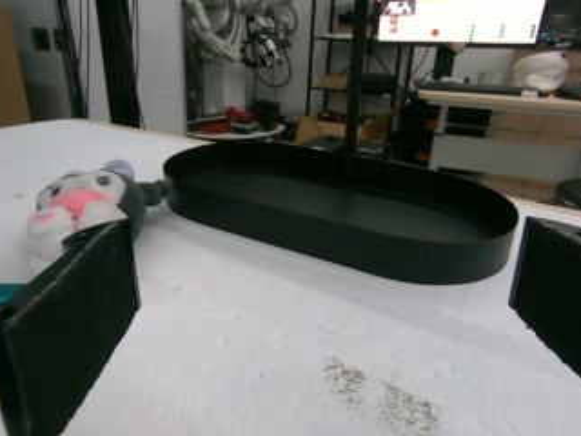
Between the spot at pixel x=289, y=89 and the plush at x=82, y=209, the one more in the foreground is the plush at x=82, y=209.
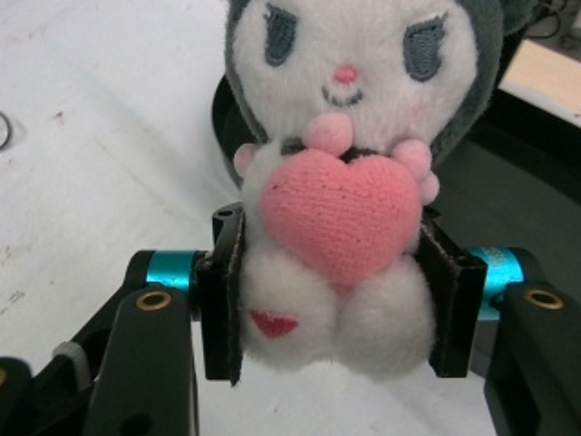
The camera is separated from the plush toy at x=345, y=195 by 0.058 m.
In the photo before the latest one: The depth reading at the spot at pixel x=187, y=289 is 0.228 m.
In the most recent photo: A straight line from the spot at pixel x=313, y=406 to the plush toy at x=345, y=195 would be 0.170 m long.
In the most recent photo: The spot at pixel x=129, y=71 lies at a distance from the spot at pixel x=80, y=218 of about 0.140 m.
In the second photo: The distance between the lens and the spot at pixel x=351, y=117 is 0.066 m.
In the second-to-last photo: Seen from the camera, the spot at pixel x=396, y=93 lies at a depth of 2.826 m.
